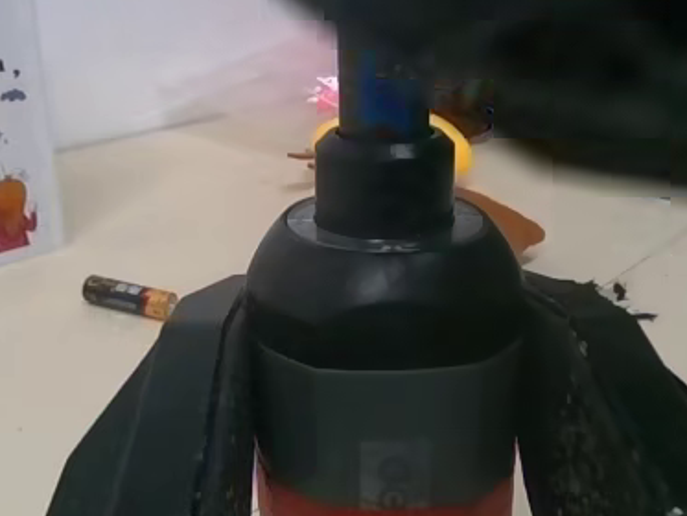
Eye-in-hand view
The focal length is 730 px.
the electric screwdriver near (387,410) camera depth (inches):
3
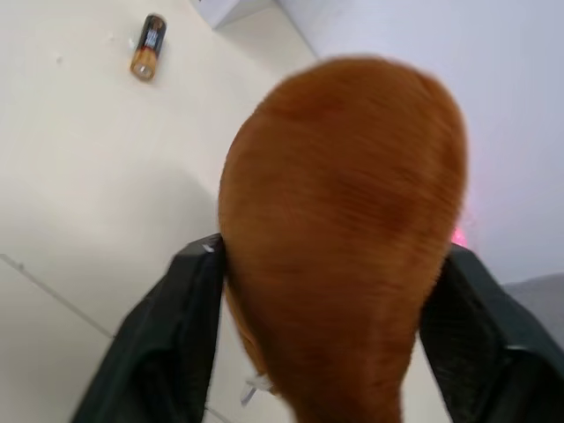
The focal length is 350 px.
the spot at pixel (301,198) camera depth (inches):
3
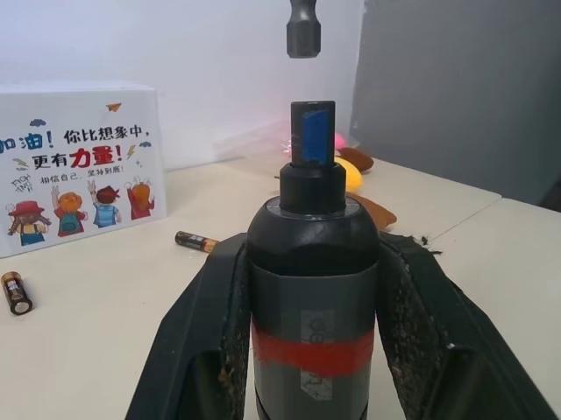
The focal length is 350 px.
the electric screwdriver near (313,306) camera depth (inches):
3
